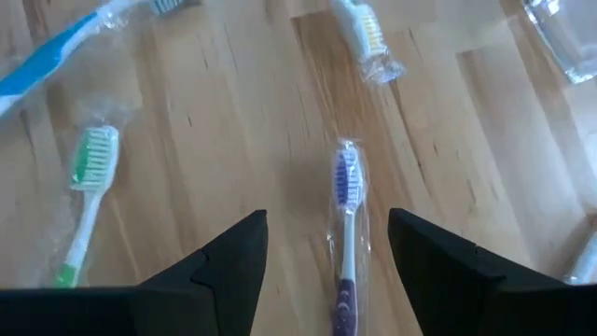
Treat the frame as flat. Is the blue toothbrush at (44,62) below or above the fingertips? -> above
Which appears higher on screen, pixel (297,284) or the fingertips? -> the fingertips
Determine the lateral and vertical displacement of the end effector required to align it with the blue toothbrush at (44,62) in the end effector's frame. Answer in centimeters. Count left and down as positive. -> +12.8, -5.3
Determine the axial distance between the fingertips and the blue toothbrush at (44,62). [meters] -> 0.046
